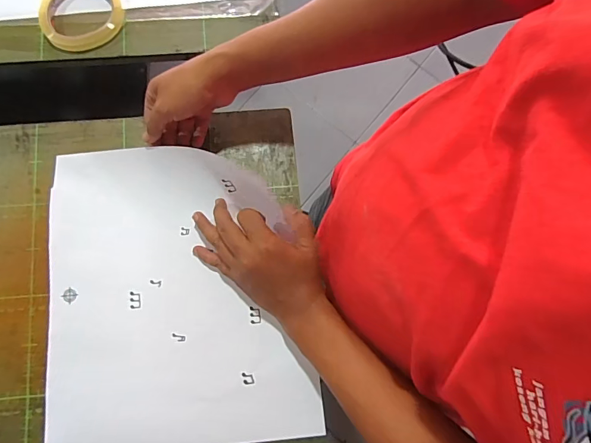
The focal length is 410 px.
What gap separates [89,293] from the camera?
428mm

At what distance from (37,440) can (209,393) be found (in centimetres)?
17.6

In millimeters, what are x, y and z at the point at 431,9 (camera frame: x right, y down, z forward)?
(109, -174, 333)

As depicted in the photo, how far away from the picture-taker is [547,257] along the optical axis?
19.8cm

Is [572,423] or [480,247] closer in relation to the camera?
[572,423]

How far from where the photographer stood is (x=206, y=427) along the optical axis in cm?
42.4

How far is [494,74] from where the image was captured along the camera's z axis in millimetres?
267

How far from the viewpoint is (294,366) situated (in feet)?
1.465

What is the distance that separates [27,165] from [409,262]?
422mm

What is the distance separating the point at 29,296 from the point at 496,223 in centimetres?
44.6

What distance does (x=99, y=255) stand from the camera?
1.435ft

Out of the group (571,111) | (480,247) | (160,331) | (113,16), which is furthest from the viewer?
(113,16)

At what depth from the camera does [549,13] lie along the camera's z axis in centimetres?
21.9

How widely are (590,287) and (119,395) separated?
1.339 feet

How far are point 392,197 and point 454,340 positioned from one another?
0.104 metres

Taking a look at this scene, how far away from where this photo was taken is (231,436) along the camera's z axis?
42.8cm

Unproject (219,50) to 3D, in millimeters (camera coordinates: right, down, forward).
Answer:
(-72, -162, 368)

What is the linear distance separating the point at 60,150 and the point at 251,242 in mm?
257

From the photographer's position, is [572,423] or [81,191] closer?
[572,423]

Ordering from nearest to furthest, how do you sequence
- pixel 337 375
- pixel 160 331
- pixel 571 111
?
pixel 571 111 → pixel 337 375 → pixel 160 331

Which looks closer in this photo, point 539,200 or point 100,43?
point 539,200

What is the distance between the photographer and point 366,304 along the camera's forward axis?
36.3 centimetres

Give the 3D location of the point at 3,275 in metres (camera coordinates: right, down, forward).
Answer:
(-0.318, 0.058, 0.418)
